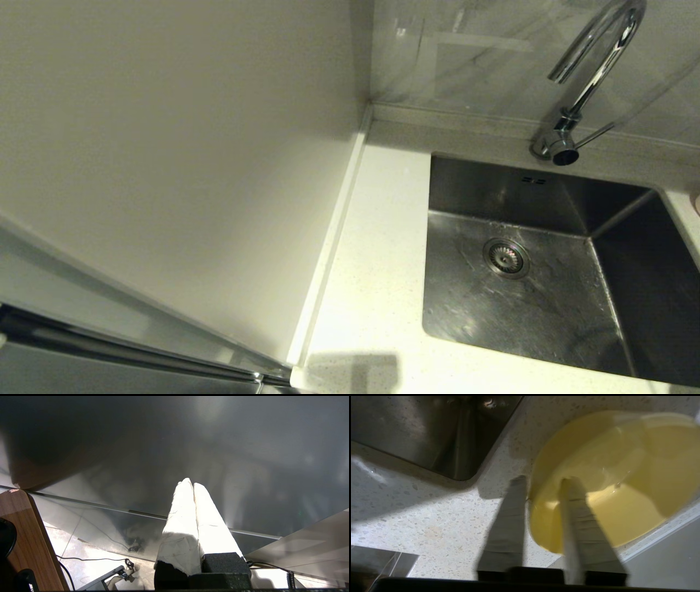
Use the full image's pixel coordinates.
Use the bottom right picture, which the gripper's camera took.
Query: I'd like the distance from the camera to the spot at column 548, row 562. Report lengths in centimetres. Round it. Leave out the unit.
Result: 24
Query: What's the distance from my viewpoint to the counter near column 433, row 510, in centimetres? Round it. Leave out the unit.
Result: 16
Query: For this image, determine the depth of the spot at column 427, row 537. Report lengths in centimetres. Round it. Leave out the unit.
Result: 17
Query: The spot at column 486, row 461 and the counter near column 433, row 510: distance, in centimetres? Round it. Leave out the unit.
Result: 7
